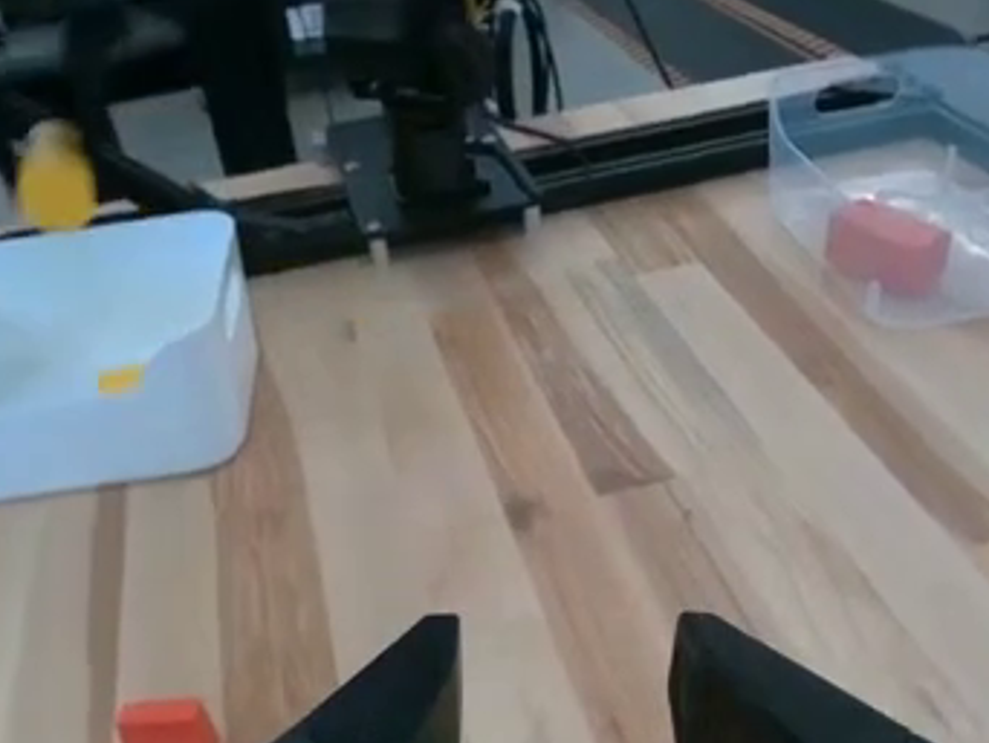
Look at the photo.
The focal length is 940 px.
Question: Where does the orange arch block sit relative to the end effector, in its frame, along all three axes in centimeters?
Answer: 12.3 left; 13.9 down; 18.4 forward

